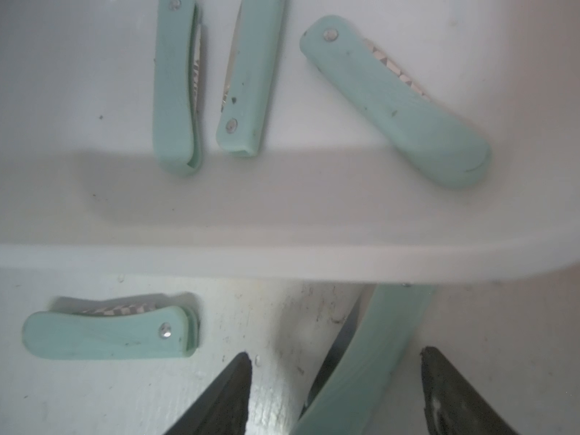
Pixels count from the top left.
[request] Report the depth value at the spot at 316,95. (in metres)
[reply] I'd say 0.119 metres.
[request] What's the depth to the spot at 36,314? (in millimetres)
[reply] The depth is 139 millimetres.
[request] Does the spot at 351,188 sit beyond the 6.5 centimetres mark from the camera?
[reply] Yep
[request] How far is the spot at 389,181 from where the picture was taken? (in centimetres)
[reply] Roughly 10.3 centimetres from the viewpoint.
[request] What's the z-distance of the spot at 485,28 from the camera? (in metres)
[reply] Looks like 0.100 metres.
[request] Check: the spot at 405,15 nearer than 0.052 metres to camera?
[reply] Nope
